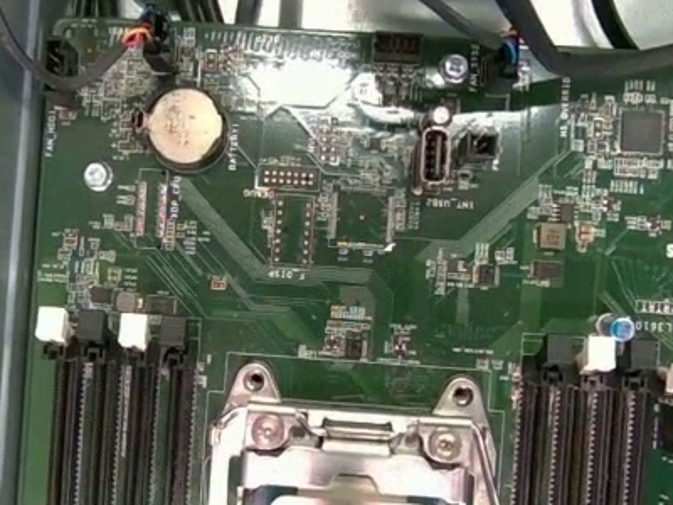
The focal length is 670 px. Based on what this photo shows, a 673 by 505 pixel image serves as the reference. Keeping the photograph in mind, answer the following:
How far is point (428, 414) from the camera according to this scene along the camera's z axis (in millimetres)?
175

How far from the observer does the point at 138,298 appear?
0.178 meters

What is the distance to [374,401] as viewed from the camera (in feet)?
0.584

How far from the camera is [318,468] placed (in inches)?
6.67

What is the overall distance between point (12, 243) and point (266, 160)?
0.232ft

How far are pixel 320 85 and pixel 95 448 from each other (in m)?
0.115

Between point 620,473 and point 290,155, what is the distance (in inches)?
4.77

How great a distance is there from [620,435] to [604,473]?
0.011m

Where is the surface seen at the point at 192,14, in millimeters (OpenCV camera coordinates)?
(-42, -68, 194)

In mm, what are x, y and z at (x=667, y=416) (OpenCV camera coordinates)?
(82, 41, 167)

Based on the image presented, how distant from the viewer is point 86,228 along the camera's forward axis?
17.9 cm

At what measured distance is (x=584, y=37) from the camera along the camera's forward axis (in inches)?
7.89

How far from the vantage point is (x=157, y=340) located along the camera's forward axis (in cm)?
16.9

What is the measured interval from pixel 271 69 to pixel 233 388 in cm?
8.7

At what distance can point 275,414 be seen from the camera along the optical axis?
171 millimetres

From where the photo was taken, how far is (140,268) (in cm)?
17.9

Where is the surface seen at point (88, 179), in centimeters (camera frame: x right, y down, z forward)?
(-6.7, -2.0, 17.8)
